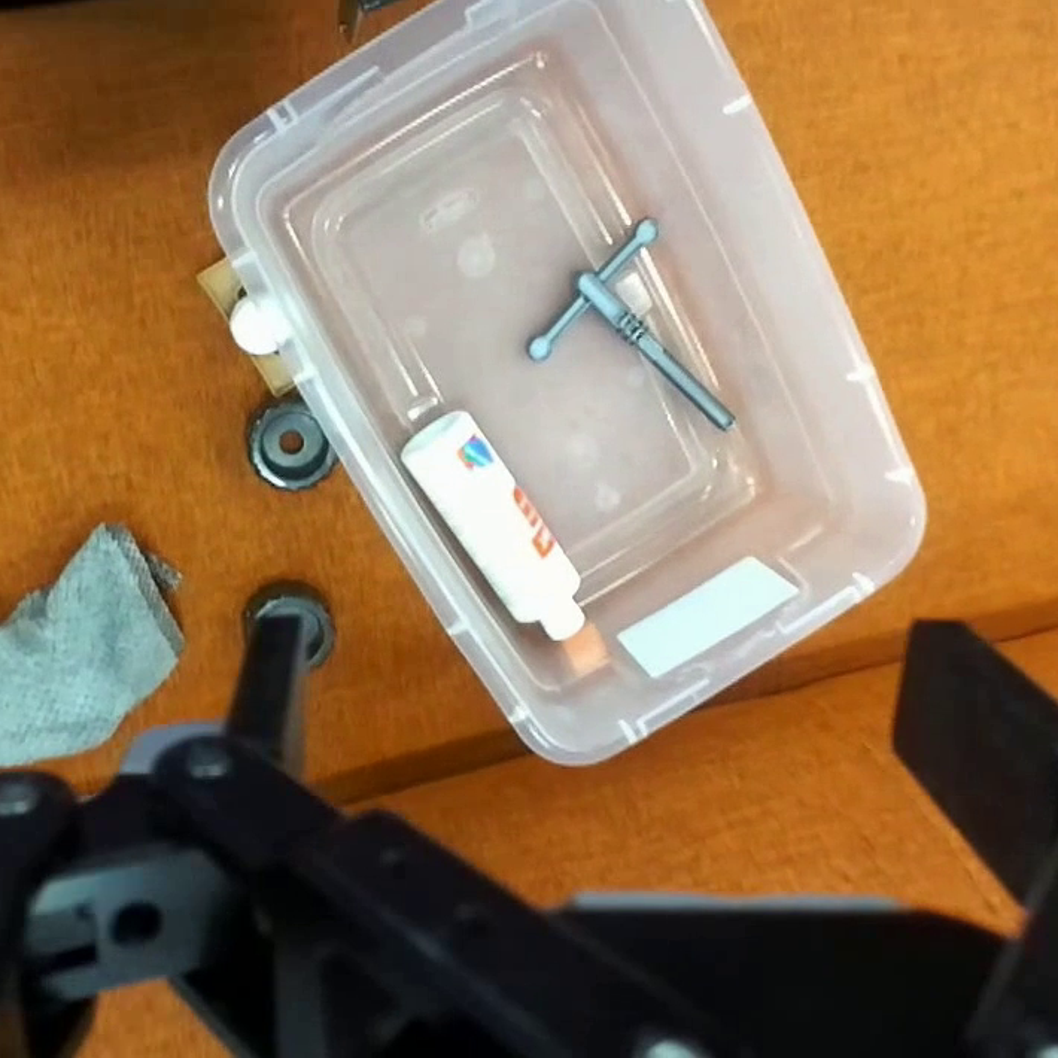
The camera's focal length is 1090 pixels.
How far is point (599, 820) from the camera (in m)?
0.686
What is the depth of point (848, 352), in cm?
60.8
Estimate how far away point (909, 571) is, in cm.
79.6
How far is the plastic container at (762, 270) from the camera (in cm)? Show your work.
True size ≈ 28.2 cm
Edges: (343, 465), (814, 239)
Size in the image = √((814 - 343)² + (465 - 239)²) = 522 px
Depth = focal length · true size / size in the image = 1090 · 28.2 / 522 = 58.9 cm
